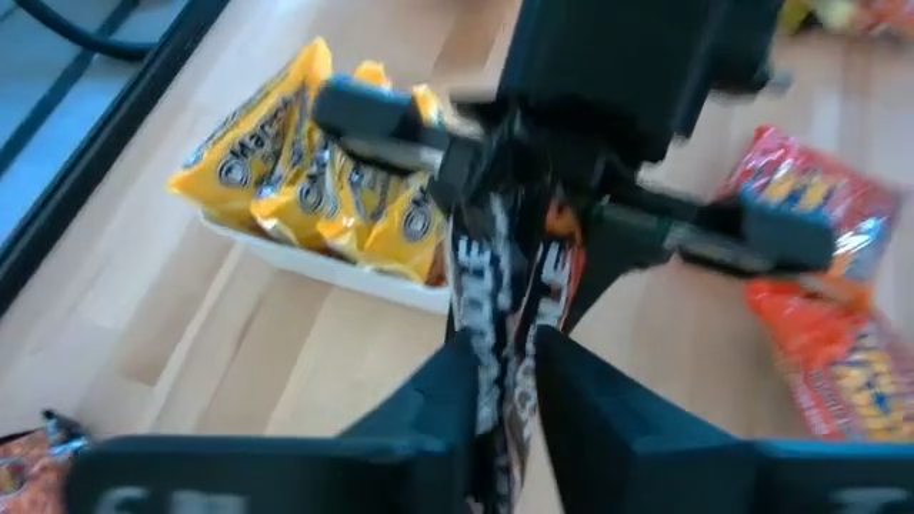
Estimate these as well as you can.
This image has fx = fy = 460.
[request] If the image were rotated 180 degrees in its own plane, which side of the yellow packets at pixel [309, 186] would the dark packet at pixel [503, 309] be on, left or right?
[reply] left
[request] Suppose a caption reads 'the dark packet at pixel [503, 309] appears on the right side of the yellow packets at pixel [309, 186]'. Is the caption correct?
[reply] yes
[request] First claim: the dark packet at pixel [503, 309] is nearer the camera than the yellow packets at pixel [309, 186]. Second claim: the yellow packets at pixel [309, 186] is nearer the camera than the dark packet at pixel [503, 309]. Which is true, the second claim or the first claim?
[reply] the first claim
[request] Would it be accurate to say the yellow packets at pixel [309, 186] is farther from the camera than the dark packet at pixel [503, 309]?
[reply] yes
